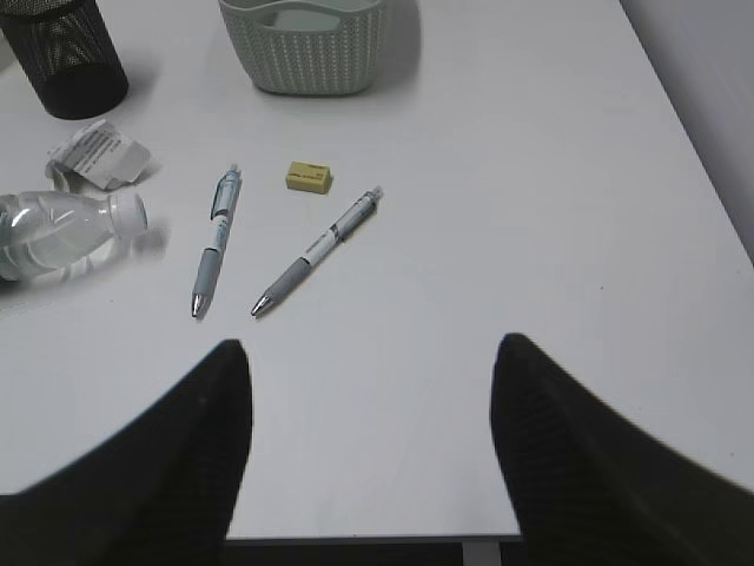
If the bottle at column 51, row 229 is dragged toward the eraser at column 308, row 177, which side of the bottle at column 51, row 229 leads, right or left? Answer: right
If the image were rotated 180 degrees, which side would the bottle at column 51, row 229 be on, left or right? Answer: right
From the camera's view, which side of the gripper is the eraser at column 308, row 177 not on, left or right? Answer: right
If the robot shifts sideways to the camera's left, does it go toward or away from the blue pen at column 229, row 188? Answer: toward
